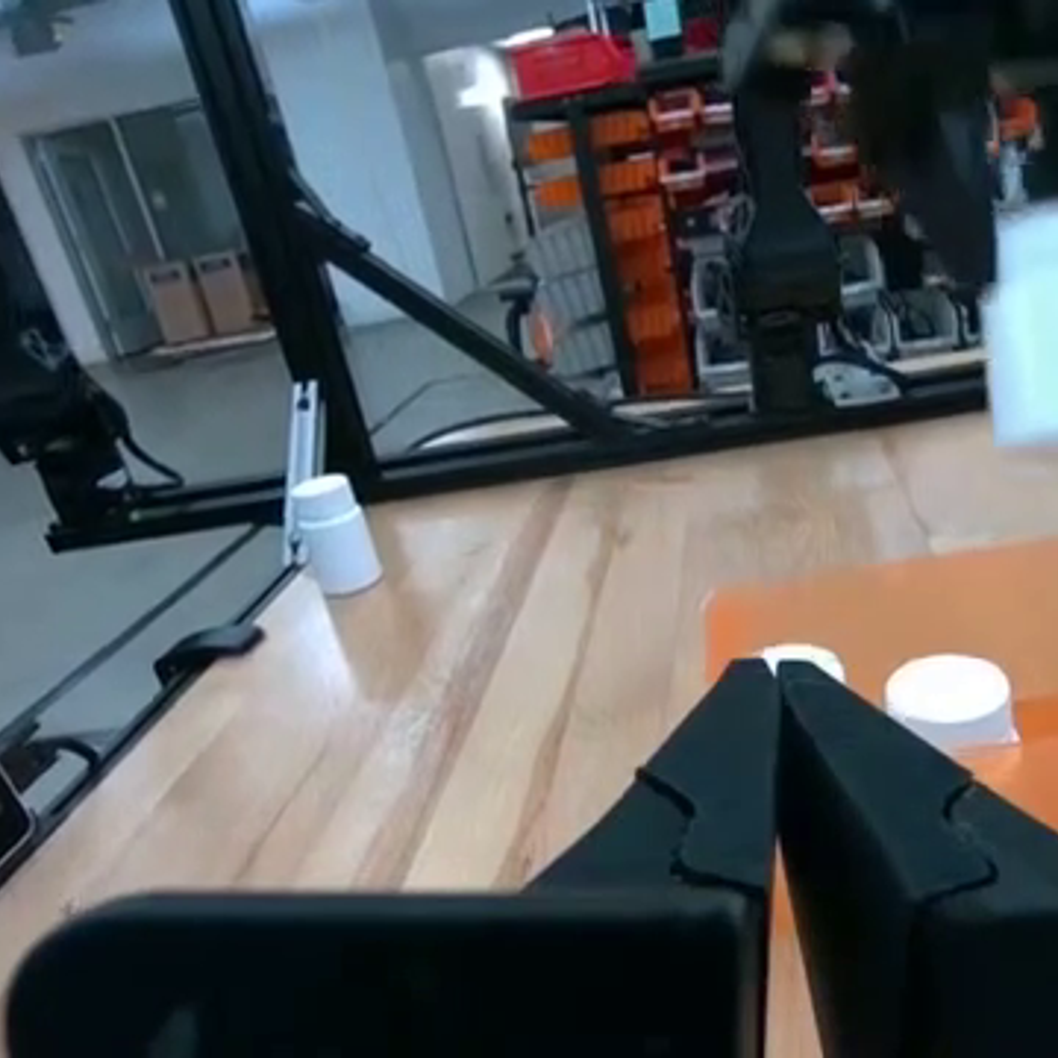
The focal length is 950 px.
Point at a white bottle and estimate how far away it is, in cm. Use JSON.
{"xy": [333, 530], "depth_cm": 60.2}
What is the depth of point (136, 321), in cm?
428.5
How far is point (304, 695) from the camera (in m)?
0.50
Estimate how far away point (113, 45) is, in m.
3.95
